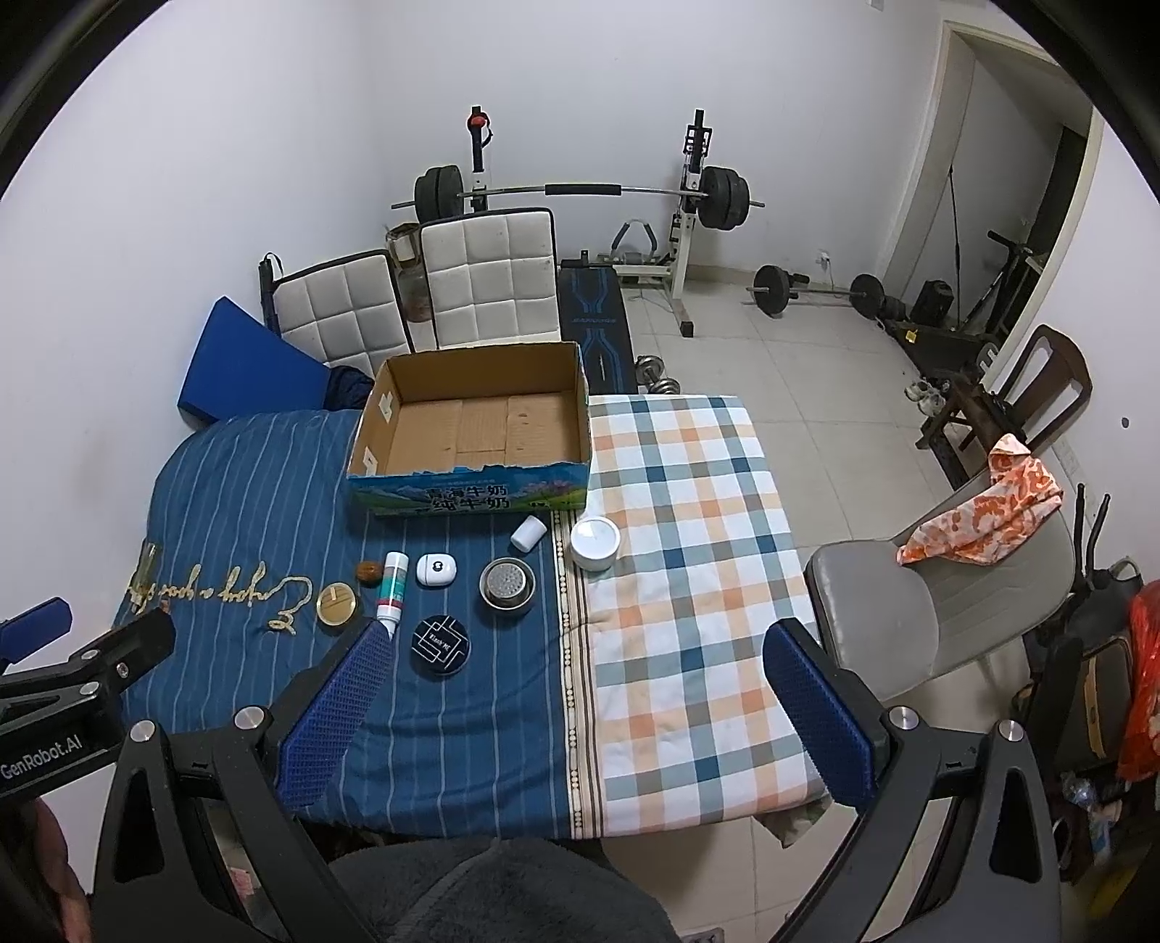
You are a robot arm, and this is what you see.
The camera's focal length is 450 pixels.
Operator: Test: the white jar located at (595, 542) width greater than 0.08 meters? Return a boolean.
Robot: false
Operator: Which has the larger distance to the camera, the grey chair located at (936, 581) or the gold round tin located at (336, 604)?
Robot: the grey chair
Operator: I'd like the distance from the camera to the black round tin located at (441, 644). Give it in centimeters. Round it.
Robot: 51 centimeters
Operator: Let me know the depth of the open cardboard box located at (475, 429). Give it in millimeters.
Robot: 736 millimeters
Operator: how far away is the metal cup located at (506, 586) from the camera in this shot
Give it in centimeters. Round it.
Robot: 53 centimeters
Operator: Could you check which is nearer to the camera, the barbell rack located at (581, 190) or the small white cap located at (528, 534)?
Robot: the small white cap
